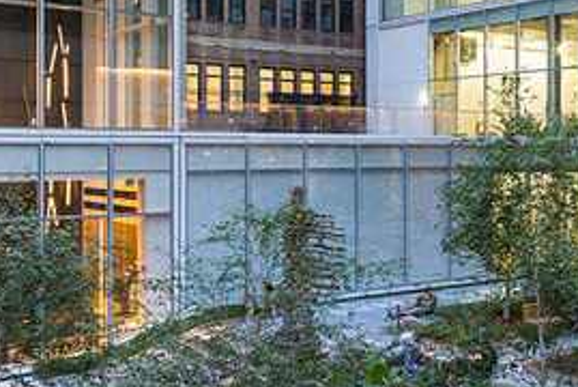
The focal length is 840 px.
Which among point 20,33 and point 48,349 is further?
point 20,33

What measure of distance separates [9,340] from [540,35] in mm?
26153

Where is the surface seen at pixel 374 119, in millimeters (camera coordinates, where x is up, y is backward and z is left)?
(2579, -28823, -2997)

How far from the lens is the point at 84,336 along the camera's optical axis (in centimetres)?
1197

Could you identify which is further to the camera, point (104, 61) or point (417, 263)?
point (417, 263)

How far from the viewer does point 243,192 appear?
25392 mm

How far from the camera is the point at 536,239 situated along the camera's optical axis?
38.0 feet

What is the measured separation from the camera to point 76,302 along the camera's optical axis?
466 inches

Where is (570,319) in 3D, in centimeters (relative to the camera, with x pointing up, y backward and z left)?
(-197, -1293, -442)

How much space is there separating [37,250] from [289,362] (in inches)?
157

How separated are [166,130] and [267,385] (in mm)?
13621

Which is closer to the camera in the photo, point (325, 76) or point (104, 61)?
point (104, 61)

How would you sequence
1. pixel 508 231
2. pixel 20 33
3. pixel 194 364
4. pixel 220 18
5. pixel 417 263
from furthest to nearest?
pixel 220 18, pixel 417 263, pixel 20 33, pixel 508 231, pixel 194 364

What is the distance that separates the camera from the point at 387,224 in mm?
28752

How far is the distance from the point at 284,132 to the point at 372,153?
3414mm

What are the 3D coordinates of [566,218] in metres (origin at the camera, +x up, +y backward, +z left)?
(-0.36, -11.81, -4.00)

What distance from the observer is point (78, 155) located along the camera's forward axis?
20955mm

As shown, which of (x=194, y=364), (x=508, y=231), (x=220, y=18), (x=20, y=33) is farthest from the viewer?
(x=220, y=18)

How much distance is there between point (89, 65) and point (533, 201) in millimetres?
12919

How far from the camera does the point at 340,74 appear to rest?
4320 centimetres

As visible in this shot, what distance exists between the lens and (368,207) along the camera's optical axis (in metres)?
28.3

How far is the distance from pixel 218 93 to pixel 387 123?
12.9 meters

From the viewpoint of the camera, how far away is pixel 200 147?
24241mm
